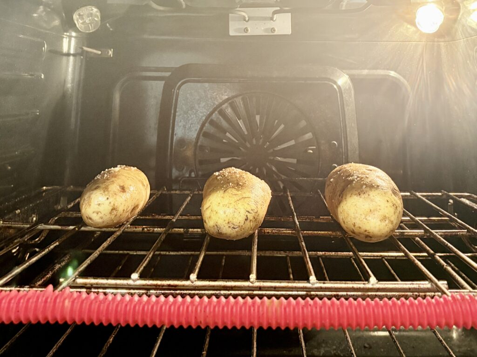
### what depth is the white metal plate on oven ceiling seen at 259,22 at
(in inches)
23.9 inches

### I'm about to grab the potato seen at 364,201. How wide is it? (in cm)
7.6 centimeters

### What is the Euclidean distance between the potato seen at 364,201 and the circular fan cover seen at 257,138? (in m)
0.210 meters

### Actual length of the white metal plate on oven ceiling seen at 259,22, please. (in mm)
91 millimeters

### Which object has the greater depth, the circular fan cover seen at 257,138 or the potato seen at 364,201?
The circular fan cover

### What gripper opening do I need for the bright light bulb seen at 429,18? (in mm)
40 millimeters

